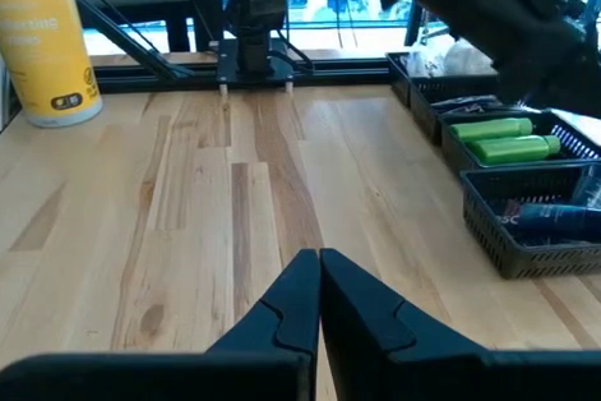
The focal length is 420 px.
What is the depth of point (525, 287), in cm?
36.5
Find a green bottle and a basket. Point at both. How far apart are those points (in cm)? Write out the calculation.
Green bottle: at (532, 147), depth ≈ 46.1 cm
Basket: at (583, 151), depth ≈ 46.4 cm
Offset in the image plane ≈ 6.0 cm
Depth offset = 46.4 - 46.1 = 0.3 cm
Distance = sqrt(offset in the image plane^2 + depth offset^2) = sqrt(6.0^2 + 0.3^2) = 6.0 cm
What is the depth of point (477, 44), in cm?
31.9
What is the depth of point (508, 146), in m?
0.460
